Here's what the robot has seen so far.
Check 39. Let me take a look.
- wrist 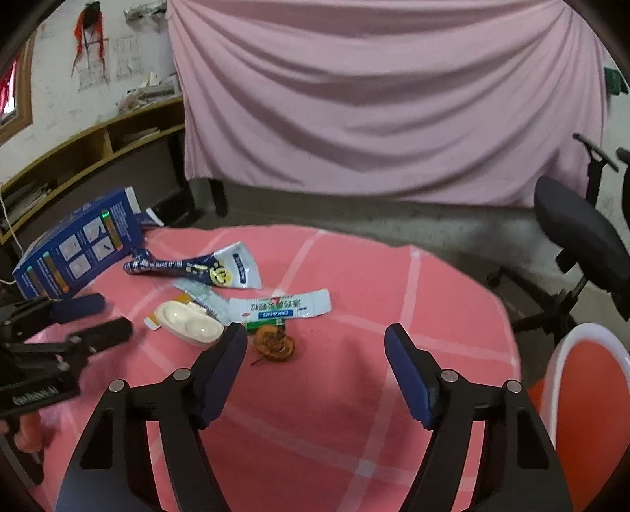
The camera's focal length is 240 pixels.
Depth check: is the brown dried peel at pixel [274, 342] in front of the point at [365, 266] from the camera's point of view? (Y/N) Y
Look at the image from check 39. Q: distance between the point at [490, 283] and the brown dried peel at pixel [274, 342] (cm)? About 99.3 centimeters.
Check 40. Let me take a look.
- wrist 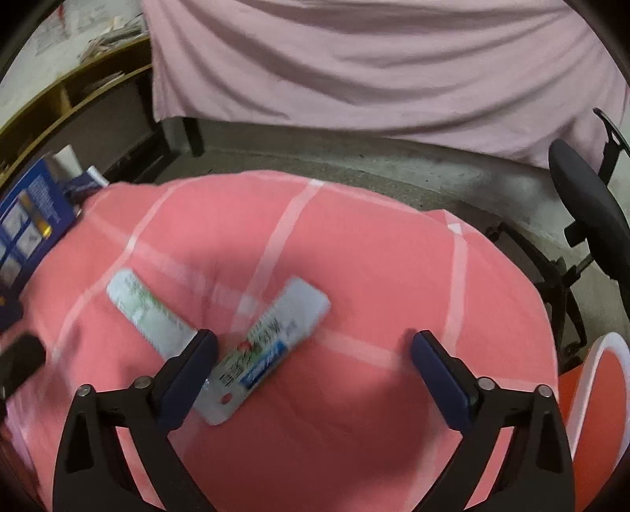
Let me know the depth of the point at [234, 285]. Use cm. 11.9 centimeters, roughly.
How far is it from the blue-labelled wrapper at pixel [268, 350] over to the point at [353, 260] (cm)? approx 6.3 centimeters
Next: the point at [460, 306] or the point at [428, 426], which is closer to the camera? the point at [428, 426]
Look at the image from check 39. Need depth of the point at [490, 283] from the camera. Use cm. The depth is 79.8 centimeters.
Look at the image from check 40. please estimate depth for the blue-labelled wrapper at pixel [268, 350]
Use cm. It's about 10.0 centimeters away.
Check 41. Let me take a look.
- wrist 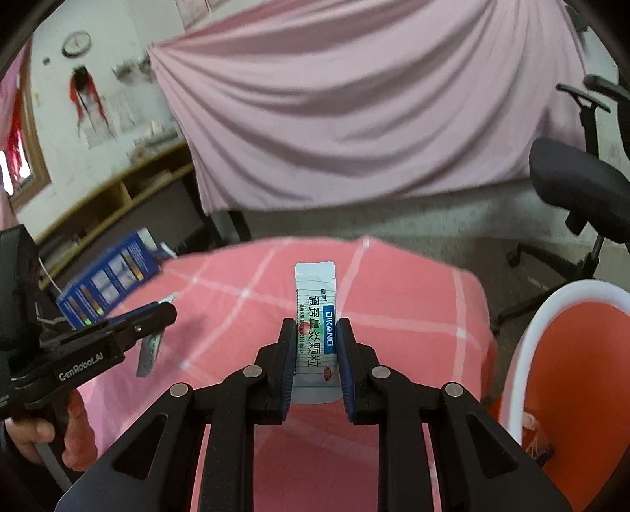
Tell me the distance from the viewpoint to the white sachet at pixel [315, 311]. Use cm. Looks like 12.4 centimeters.
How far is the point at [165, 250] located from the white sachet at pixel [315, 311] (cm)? Somewhere around 41.4 centimeters.
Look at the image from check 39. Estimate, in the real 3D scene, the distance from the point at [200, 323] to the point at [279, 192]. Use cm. That's roughly 103.5 centimeters.
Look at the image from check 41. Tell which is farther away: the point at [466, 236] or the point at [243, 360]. The point at [466, 236].
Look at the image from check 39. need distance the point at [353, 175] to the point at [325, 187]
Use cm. 12.8 centimeters
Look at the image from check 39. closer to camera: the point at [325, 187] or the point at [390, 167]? Should be the point at [390, 167].
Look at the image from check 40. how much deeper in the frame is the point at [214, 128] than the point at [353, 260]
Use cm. About 82.7 centimeters further away.
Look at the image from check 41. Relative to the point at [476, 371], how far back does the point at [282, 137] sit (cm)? Roughly 74.3 centimeters.
